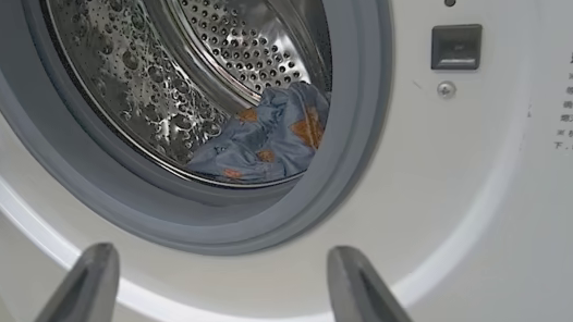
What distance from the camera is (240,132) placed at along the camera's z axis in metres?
0.509

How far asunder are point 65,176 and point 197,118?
10.73 inches

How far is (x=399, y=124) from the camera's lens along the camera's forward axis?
0.944ft

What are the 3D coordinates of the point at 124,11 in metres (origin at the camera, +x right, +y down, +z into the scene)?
(-0.192, -0.177, 0.631)

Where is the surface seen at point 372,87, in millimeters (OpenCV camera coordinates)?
(40, -36, 279)

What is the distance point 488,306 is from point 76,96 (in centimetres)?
34.7

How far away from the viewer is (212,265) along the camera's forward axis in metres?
0.401

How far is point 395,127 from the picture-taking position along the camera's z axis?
29.0 centimetres

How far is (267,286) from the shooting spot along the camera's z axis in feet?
1.270

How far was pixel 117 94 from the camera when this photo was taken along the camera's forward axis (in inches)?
23.41

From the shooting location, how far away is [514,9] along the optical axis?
0.238 m

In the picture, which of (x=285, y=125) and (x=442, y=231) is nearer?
(x=442, y=231)

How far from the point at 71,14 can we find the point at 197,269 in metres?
0.320

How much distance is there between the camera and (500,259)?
28.6 cm

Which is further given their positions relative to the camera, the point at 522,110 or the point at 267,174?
the point at 267,174

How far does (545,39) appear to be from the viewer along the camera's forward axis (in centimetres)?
22.8

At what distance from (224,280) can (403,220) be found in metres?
0.154

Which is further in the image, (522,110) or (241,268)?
(241,268)

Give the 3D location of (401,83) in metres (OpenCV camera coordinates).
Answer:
(0.054, -0.037, 0.276)

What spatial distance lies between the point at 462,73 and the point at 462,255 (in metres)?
0.094

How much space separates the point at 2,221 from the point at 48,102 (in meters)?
0.122
